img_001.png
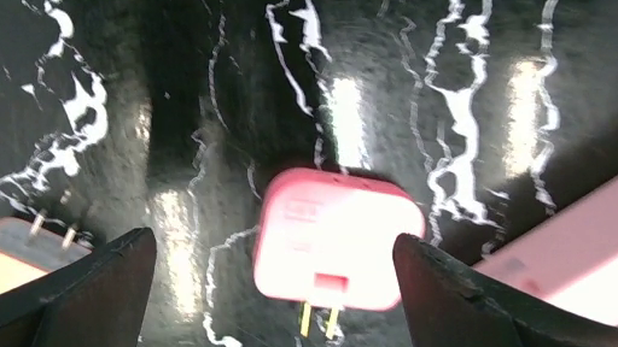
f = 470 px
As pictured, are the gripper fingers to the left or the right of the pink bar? Left
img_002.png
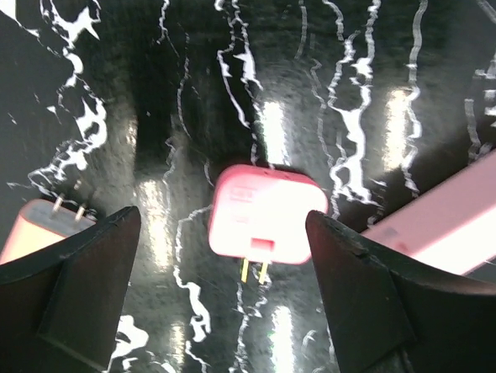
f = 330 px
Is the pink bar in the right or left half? Right
